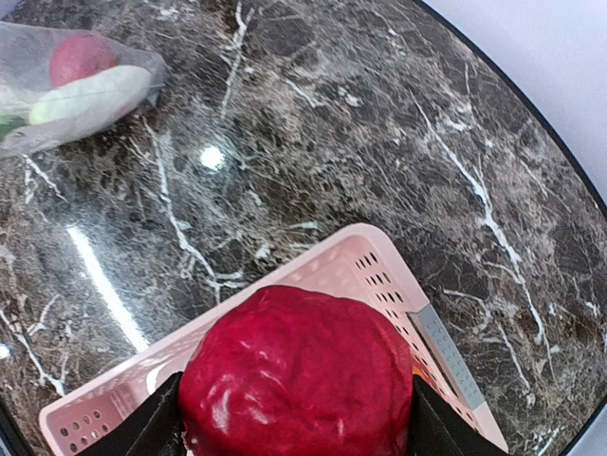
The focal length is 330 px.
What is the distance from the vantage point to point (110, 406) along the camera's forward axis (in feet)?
0.80

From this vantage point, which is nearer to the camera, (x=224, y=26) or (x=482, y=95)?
(x=482, y=95)

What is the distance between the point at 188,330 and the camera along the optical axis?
0.588 ft

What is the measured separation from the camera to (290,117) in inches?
11.43

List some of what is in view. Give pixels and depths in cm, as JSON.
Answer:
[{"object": "glossy red ball", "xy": [299, 375], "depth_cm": 7.1}]

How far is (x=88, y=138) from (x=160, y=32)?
0.15 m

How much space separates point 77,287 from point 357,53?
0.37 metres

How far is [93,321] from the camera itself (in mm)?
263

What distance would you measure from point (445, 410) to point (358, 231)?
0.12 metres

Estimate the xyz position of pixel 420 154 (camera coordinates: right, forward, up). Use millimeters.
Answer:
(116, 279, 68)

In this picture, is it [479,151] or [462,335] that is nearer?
[462,335]

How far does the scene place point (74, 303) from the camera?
0.876 ft

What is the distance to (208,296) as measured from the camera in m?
0.27

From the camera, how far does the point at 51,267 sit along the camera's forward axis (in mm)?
274

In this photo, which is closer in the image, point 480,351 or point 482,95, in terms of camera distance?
point 480,351

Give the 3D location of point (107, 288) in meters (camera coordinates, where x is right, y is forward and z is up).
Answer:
(-0.176, 0.269, -0.056)

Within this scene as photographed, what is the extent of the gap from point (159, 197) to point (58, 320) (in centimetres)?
17.2

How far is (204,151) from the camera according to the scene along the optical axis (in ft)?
0.94
